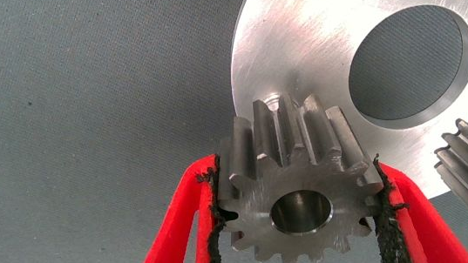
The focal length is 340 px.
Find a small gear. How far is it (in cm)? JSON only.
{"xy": [300, 182], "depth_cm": 8.0}
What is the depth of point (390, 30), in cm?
12.7
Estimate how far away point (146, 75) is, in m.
0.127
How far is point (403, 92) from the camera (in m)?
0.139
